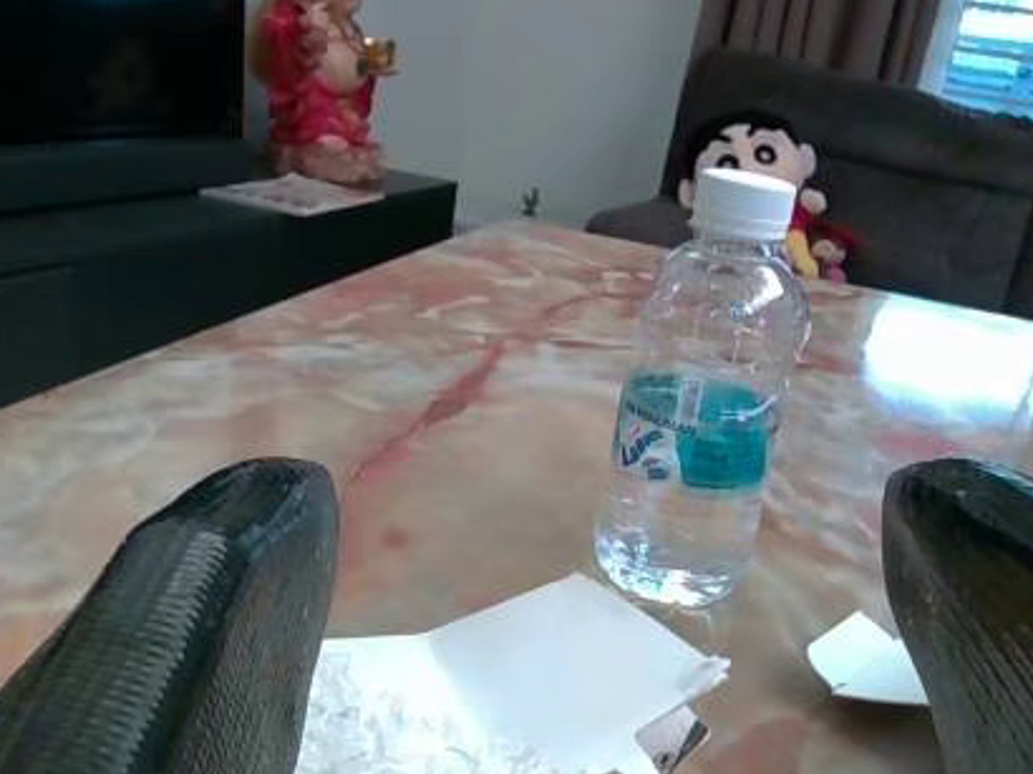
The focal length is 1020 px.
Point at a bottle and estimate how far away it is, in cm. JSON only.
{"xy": [721, 334], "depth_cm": 30.0}
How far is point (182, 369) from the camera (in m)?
0.47
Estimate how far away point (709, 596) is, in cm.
32.6
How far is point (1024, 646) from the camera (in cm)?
7.3
